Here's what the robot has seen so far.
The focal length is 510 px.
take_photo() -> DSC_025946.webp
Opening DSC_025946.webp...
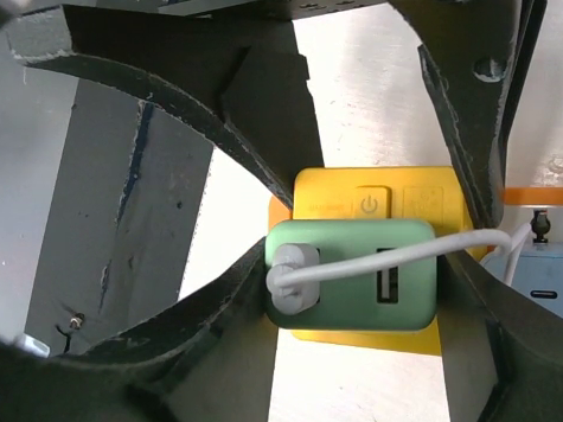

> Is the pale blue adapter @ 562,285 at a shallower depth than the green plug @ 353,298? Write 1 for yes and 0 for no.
0
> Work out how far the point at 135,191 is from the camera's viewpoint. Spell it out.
thirty-five centimetres
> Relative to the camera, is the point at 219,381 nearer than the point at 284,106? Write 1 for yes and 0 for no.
1
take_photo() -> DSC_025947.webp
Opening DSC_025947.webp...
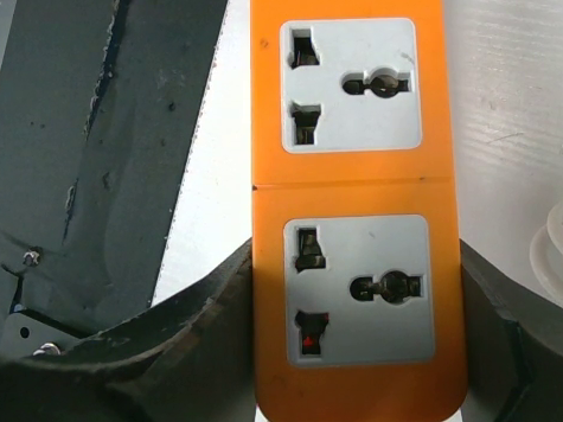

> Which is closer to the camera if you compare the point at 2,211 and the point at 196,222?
the point at 196,222
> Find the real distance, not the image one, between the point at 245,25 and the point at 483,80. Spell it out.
twelve centimetres
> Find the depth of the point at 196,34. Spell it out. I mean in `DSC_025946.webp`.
fifteen centimetres
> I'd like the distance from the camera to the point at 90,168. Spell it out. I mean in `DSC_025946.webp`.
thirty-seven centimetres
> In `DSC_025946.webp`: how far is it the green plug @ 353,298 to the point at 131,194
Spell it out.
twenty-six centimetres
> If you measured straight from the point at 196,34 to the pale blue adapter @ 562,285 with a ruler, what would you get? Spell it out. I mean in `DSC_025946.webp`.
thirteen centimetres
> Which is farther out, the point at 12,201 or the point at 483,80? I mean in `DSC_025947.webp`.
the point at 12,201
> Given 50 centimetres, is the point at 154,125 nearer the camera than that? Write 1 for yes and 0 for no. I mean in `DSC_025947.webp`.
1
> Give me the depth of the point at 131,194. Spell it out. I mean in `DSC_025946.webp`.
thirty-five centimetres
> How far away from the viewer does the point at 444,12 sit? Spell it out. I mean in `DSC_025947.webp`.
twenty-two centimetres
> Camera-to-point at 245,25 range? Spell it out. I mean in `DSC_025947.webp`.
twenty-five centimetres
